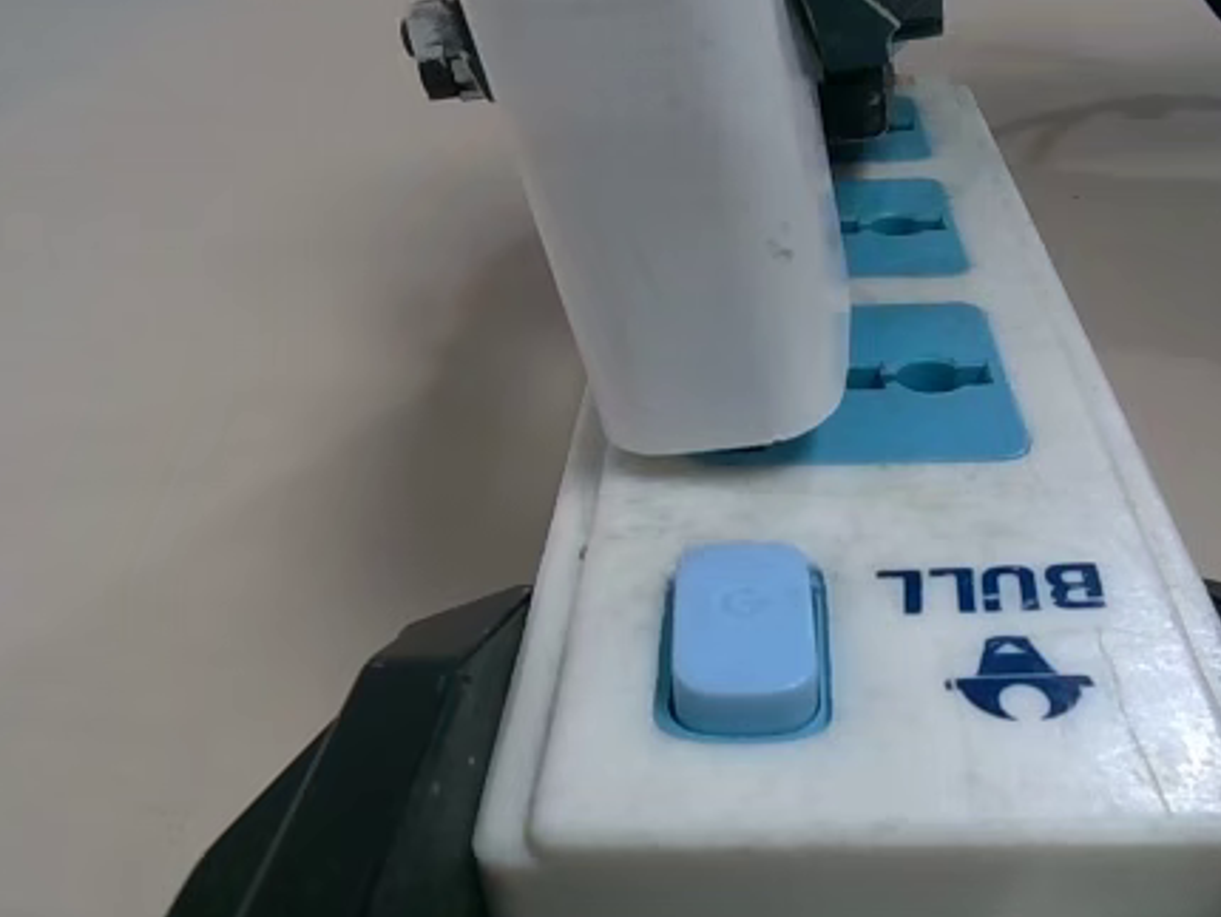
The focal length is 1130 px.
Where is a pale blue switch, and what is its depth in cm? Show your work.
Pixel: (745, 674)
Endpoints: (668, 640), (819, 640)
Size in pixels = 819 − 668 = 151 px
Actual size ≈ 1.1 cm
Depth = focal length × actual size / size in pixels = 1130 × 1.1 / 151 = 8.2 cm
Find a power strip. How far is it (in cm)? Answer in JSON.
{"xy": [1037, 807], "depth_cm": 7.4}
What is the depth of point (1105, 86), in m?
0.281
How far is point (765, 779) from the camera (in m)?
0.076
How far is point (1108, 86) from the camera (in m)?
0.281
